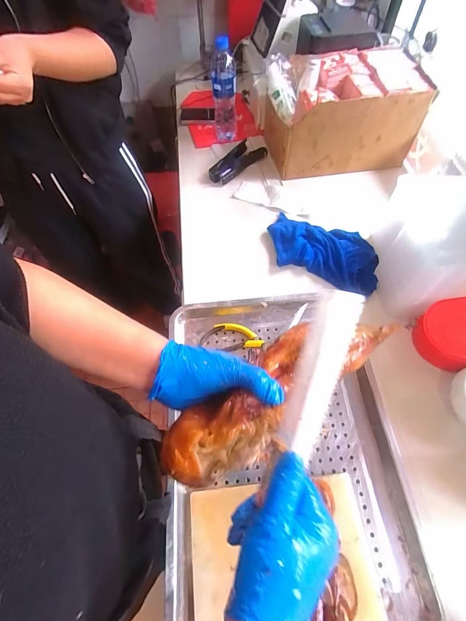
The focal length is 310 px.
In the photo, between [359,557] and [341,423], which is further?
[341,423]

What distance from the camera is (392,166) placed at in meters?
0.798

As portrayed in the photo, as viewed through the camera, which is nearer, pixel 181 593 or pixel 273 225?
pixel 181 593

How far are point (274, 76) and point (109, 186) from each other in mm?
490

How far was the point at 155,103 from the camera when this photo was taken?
4.395 ft

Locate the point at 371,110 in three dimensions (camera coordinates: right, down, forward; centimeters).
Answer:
(30.3, -43.8, 66.9)

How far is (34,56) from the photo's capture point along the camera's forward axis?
0.514m

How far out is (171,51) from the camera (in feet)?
4.043

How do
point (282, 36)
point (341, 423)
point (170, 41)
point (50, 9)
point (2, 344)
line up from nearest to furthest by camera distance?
point (2, 344), point (341, 423), point (50, 9), point (282, 36), point (170, 41)

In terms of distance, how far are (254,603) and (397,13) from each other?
45.00 inches

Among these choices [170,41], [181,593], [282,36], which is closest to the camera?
[181,593]

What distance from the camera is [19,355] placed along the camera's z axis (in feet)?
0.747

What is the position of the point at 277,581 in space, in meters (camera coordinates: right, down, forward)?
(0.030, 0.183, 0.207)

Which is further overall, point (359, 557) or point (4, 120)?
point (4, 120)

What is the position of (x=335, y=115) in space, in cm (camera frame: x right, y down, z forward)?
(22.6, -43.0, 67.6)

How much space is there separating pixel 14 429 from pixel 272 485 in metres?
0.194

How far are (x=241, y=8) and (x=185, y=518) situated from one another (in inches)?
56.36

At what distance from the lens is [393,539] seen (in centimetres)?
40.9

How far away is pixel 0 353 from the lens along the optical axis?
22.1cm

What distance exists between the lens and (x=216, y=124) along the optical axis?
0.935m

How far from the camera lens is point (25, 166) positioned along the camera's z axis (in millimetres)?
693

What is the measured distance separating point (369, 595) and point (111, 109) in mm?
991

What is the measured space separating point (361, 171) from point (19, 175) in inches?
33.20
